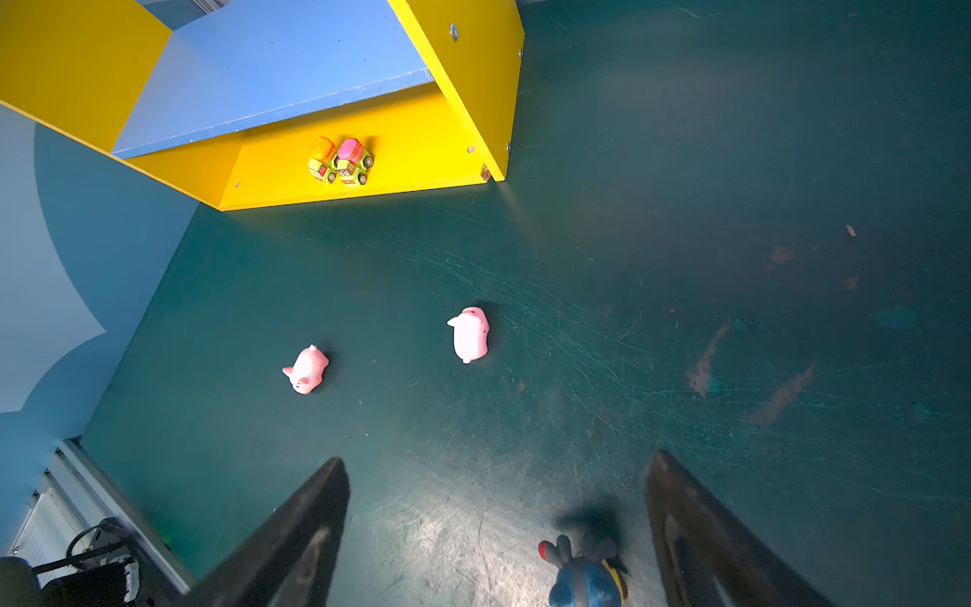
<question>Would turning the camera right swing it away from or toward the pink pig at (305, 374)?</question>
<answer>Away from</answer>
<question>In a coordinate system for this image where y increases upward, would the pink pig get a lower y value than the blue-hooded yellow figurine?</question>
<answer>No</answer>
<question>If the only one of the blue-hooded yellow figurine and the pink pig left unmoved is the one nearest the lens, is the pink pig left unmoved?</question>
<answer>No</answer>
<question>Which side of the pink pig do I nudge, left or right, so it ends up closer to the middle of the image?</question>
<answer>Left</answer>
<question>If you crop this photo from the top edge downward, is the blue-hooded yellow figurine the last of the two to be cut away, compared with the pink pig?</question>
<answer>Yes</answer>
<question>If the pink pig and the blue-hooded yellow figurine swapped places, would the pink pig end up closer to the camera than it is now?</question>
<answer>Yes</answer>
